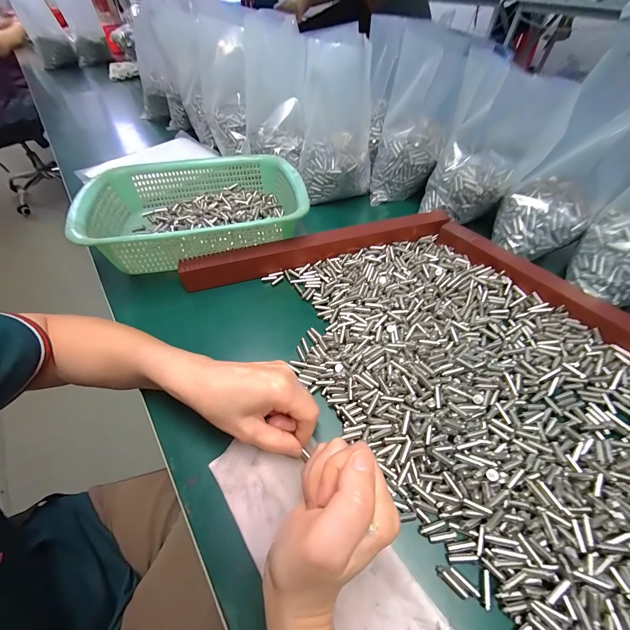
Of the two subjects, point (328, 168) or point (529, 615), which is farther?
point (328, 168)

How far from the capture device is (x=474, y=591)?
190mm

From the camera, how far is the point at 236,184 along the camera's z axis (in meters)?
0.49

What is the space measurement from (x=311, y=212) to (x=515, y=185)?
1.059 ft

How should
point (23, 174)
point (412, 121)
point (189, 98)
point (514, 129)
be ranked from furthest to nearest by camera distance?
point (23, 174), point (189, 98), point (412, 121), point (514, 129)

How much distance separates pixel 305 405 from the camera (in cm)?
21.5

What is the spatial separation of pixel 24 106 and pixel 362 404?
2.34 m

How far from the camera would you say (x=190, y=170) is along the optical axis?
46.3 centimetres

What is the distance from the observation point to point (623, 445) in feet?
0.80

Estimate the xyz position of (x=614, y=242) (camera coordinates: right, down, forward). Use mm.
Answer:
(348, -85, 317)

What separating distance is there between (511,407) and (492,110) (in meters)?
0.37

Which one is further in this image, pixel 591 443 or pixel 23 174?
pixel 23 174

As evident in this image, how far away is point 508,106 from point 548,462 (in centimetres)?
41.7

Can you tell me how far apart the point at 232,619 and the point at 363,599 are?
90mm

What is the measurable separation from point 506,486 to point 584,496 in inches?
2.19

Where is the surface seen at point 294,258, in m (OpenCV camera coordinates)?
(-0.029, -0.080, 0.385)

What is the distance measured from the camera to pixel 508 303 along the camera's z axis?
348 millimetres

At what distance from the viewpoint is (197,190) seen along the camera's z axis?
48.0cm

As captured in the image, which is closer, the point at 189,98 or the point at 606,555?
the point at 606,555

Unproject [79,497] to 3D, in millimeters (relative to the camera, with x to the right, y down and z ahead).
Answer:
(-321, 249, 372)

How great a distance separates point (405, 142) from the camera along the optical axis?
0.45 metres

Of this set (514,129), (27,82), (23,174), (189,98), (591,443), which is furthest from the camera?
(23,174)

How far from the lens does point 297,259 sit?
0.39 meters
